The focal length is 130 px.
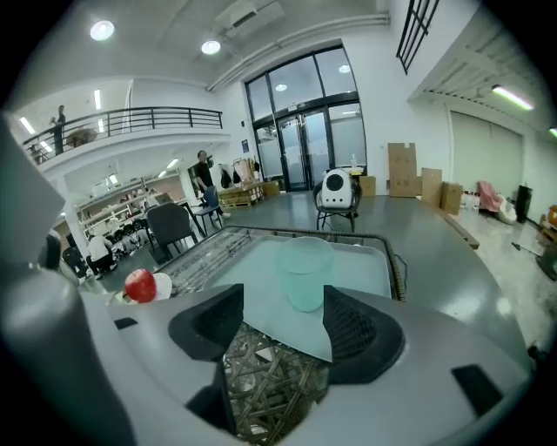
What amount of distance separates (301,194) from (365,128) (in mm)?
2521

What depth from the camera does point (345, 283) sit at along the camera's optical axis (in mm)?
210

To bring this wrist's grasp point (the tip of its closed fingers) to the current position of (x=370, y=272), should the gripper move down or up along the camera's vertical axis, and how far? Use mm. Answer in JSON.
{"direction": "down", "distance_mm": 45}

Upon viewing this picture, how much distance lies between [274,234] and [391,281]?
341 millimetres

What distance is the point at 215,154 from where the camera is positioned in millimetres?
4870

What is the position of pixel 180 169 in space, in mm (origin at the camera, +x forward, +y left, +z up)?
(5900, 5368, 2850)

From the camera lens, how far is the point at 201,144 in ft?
12.097

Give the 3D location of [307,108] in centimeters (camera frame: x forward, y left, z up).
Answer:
(308.3, -82.4, 329.4)

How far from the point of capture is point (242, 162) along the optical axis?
4.146 metres

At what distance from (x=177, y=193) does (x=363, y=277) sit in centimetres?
810.3

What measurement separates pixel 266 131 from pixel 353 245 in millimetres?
4919

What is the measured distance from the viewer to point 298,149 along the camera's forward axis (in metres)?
3.799

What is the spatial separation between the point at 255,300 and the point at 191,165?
7.634 metres

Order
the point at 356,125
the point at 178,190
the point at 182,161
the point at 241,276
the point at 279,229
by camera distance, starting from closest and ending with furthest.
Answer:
the point at 241,276, the point at 279,229, the point at 356,125, the point at 182,161, the point at 178,190

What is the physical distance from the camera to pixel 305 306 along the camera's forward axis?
6.84 inches

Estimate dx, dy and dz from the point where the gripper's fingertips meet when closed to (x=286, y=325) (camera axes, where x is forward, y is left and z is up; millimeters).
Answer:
(57, -18, -99)

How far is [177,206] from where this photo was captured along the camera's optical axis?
3.645 ft

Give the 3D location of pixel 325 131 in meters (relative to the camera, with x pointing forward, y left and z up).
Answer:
(3.211, -1.330, 2.561)

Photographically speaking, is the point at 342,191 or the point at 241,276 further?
the point at 342,191

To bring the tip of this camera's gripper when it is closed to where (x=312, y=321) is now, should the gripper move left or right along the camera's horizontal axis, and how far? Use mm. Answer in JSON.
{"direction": "right", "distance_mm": 56}

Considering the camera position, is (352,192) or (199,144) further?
(199,144)

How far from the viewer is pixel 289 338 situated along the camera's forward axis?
0.478 ft

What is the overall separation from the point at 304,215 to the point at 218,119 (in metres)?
4.883

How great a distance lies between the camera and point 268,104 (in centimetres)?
349.8

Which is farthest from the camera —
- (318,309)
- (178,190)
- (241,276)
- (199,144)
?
(178,190)

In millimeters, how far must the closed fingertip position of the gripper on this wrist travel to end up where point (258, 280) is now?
173

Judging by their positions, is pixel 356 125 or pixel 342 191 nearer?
pixel 342 191
